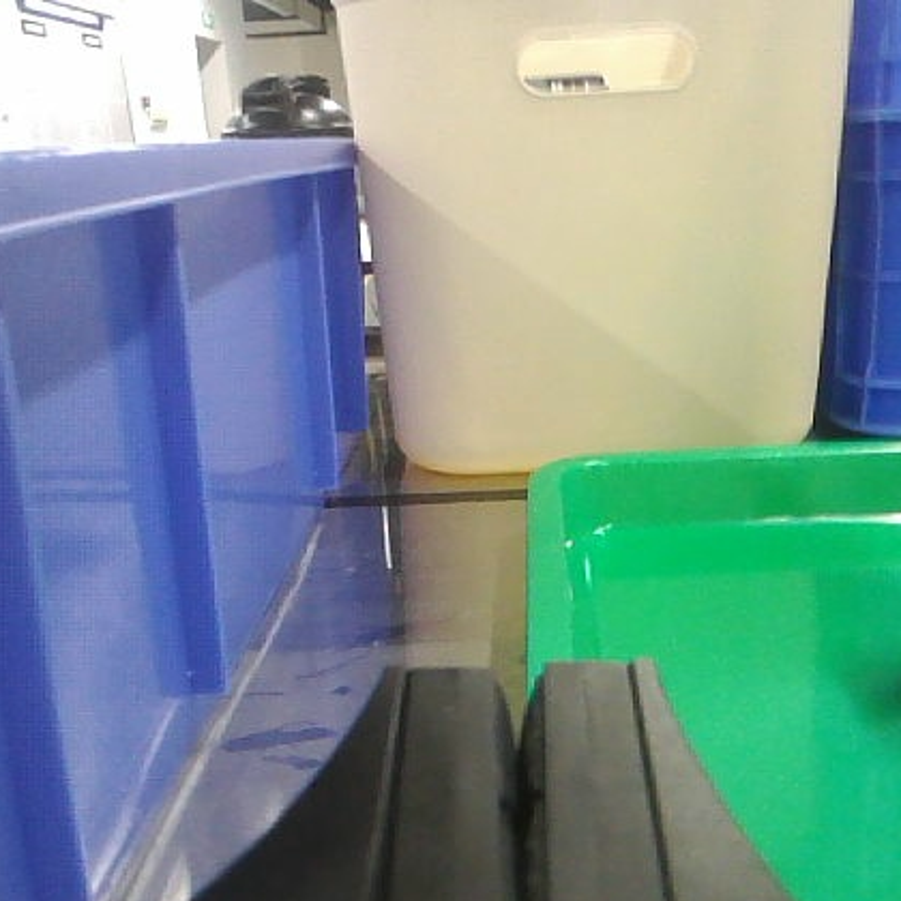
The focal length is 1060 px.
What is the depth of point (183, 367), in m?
0.278
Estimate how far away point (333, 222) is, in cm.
50.6
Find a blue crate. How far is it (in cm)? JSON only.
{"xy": [108, 342], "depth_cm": 24.4}
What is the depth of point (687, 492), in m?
0.455
